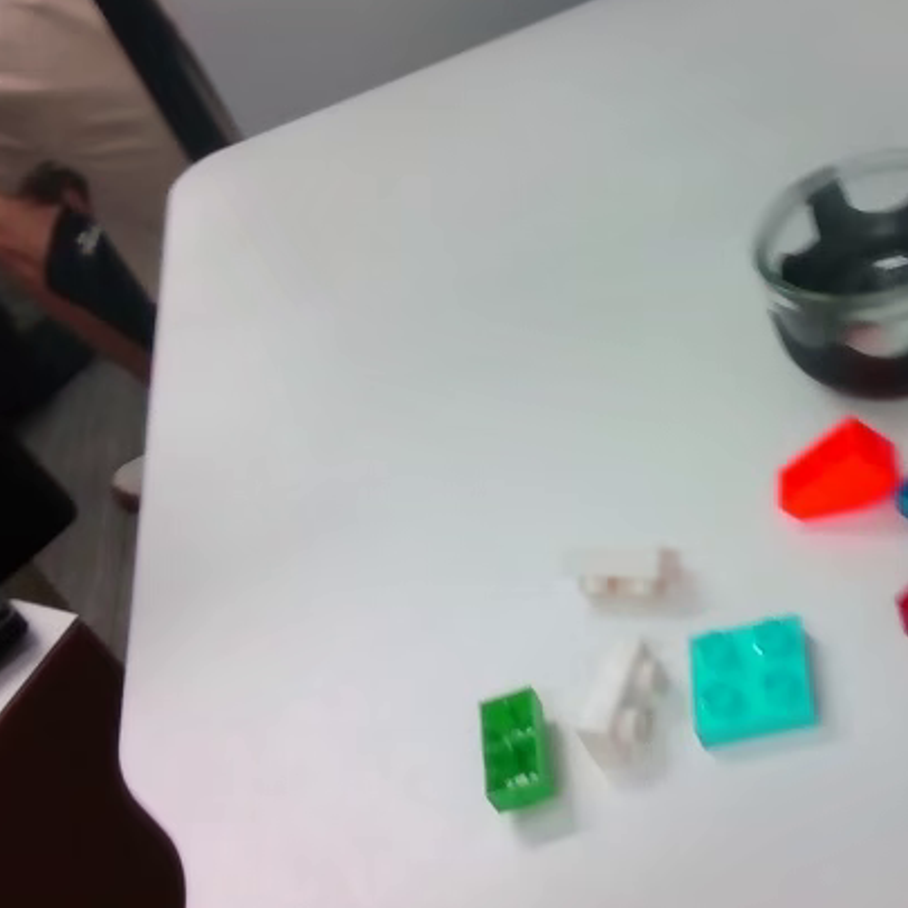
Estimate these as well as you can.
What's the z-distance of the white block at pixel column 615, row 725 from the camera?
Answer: Around 35.8 centimeters.
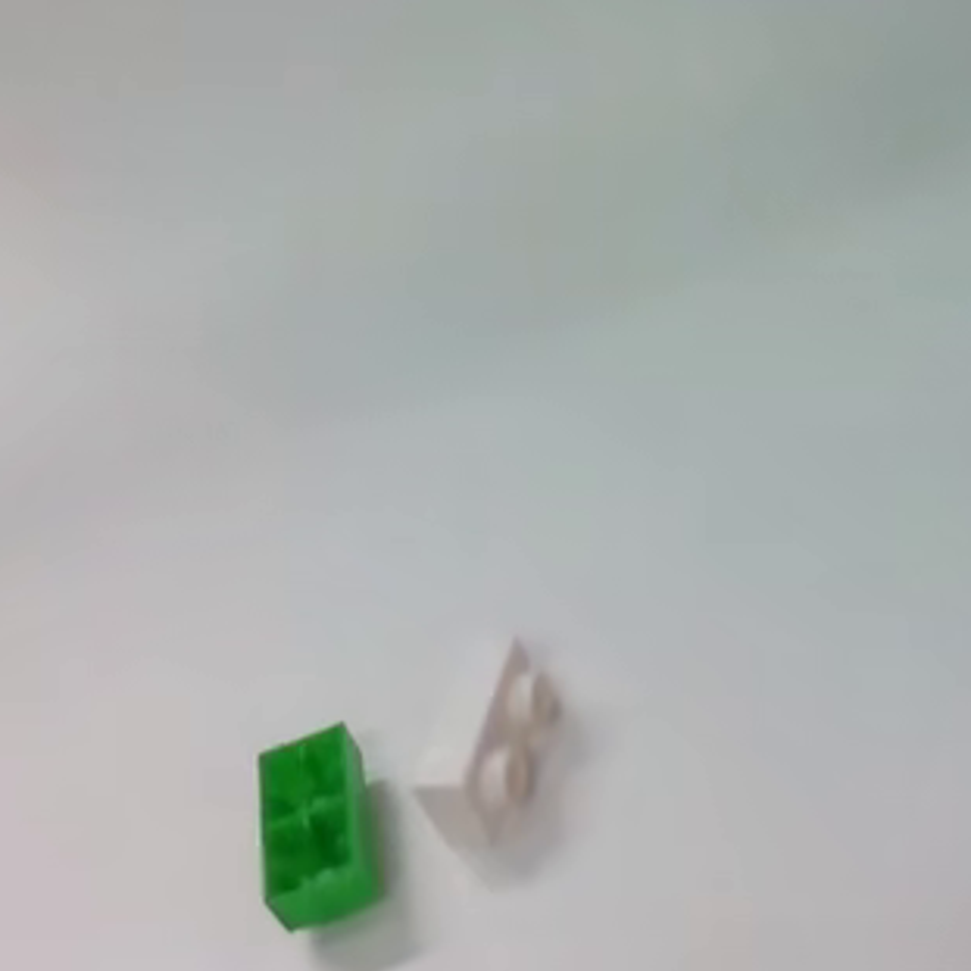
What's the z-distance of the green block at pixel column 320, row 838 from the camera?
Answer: Around 31.6 centimeters.
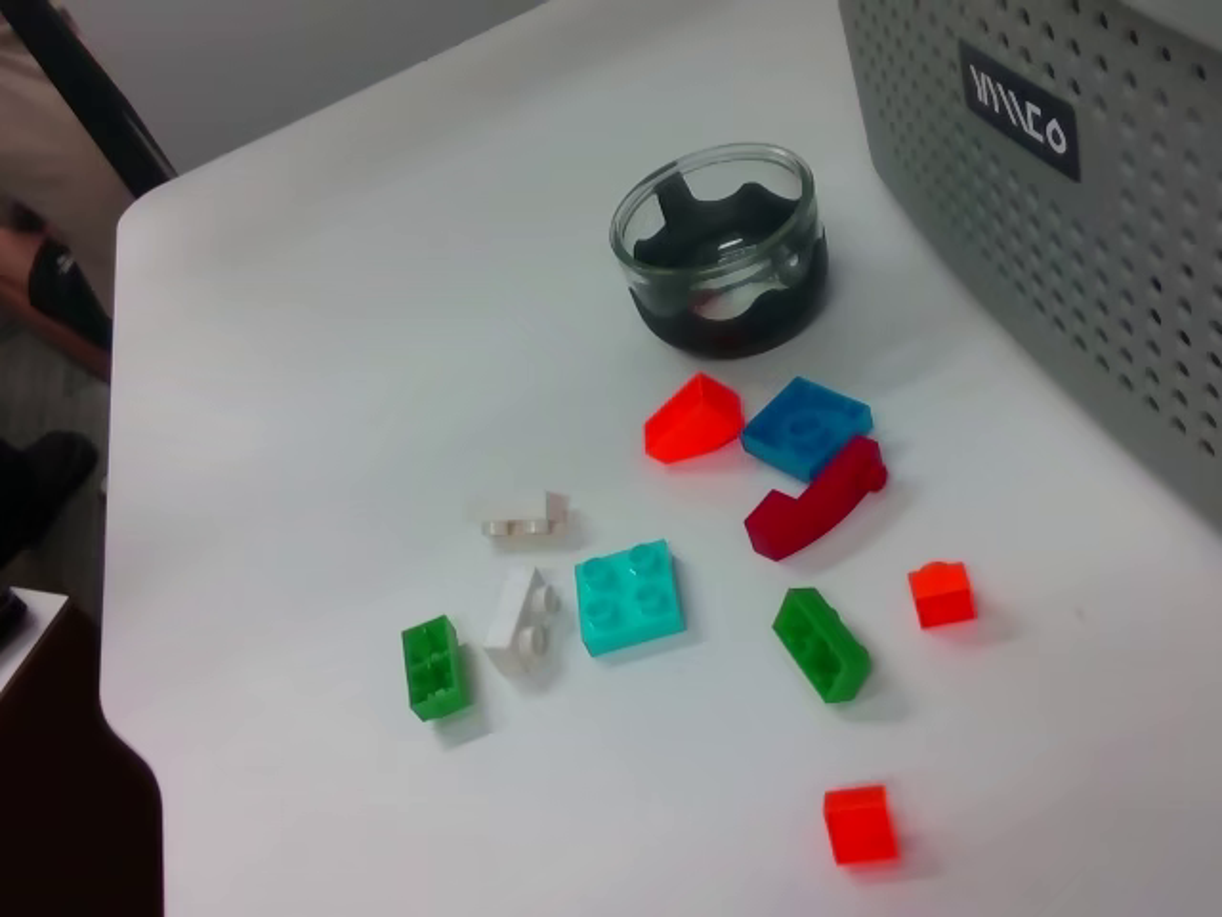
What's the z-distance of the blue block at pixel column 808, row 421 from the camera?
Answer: Around 39.0 centimeters.
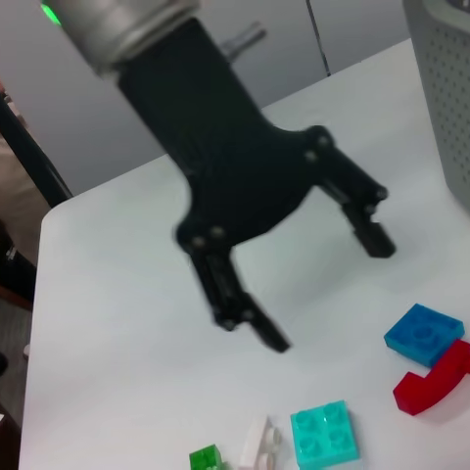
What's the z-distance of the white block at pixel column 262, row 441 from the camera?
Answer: Around 32.4 centimeters.
